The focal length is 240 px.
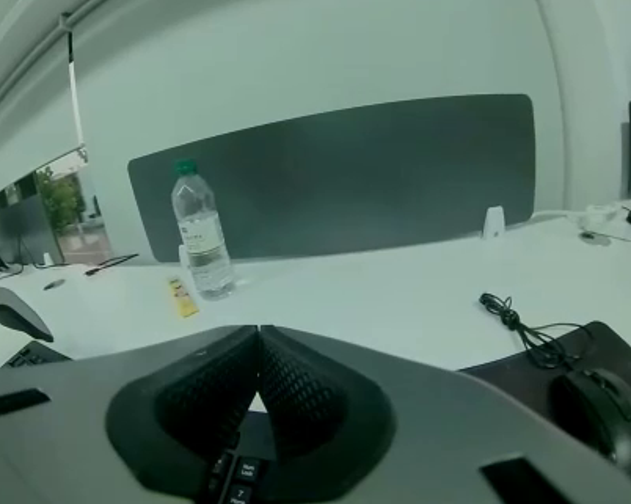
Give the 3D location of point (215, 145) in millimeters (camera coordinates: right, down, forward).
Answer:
(-166, -180, 351)

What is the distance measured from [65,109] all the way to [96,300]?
931 millimetres

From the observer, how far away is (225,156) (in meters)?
0.360

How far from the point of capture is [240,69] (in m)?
0.519

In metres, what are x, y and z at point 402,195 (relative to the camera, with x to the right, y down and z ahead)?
(0.149, -0.091, 0.393)

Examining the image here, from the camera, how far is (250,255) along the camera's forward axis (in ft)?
1.473

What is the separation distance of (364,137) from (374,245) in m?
0.190

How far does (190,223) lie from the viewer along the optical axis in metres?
0.300

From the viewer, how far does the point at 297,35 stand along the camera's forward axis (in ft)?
1.582

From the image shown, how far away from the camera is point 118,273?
0.460 m

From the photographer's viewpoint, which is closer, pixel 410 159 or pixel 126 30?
pixel 410 159

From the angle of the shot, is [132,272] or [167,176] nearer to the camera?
[167,176]

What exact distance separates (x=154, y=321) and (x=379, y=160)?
0.432 metres

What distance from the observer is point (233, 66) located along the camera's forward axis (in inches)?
20.27

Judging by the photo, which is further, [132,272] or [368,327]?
[132,272]

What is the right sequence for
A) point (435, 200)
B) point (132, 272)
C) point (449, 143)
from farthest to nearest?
point (132, 272), point (435, 200), point (449, 143)

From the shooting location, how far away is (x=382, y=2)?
0.439m

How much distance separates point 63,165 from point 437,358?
4.480 feet

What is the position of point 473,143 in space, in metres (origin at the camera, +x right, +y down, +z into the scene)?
(0.274, -0.169, 0.353)

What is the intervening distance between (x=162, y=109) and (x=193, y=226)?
57.3 cm

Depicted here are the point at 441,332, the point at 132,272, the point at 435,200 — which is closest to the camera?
the point at 441,332

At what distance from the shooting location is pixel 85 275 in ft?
1.486

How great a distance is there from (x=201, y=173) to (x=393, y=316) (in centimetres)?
37.3
